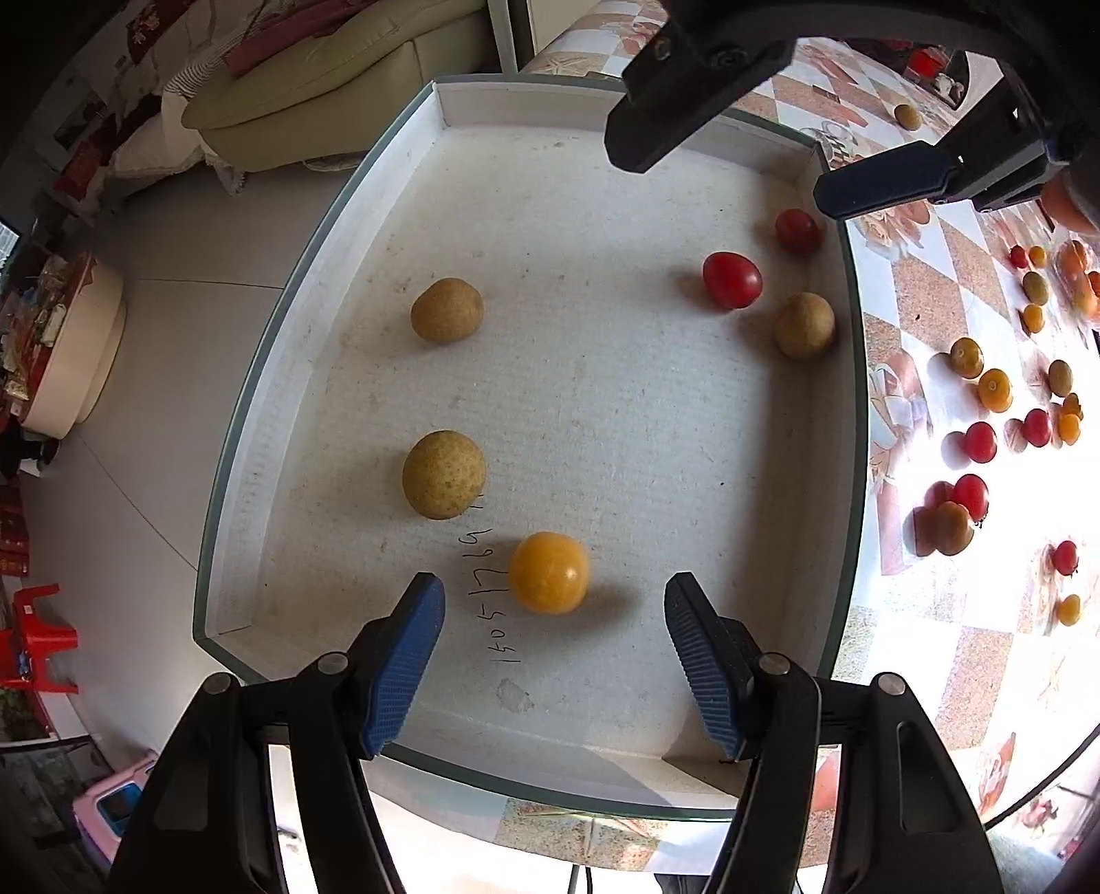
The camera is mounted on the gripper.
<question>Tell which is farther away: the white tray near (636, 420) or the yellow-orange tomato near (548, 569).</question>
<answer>The white tray</answer>
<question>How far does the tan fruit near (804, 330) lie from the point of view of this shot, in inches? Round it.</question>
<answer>~5 inches</answer>
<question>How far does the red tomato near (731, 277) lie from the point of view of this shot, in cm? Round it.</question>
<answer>~14 centimeters</answer>
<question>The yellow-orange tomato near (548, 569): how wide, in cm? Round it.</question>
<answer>~2 centimeters</answer>
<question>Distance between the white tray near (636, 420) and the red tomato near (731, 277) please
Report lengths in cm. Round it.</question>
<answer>~7 centimeters</answer>
